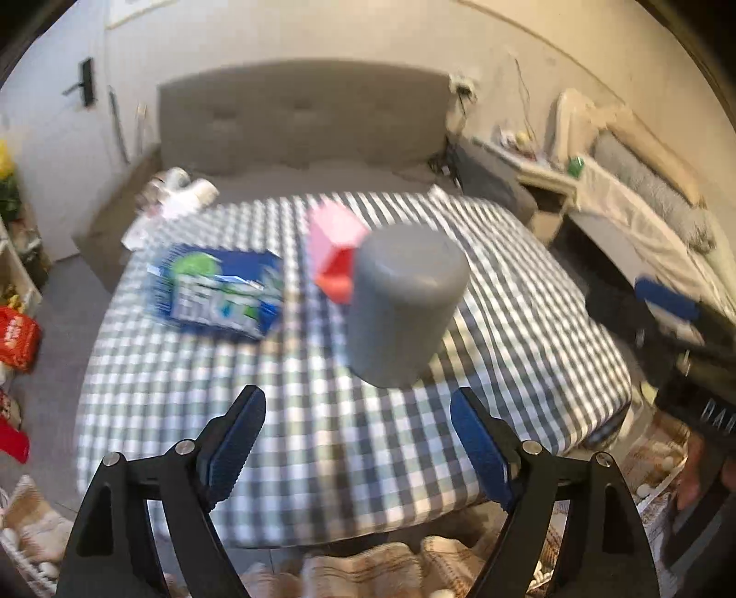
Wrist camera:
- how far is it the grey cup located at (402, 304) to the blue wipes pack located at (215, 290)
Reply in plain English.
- Looks like 12.6 cm.
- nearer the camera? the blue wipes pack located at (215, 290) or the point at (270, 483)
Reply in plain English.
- Going with the point at (270, 483).
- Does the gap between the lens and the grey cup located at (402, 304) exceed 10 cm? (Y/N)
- Y
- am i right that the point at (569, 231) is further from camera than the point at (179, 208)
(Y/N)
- Y
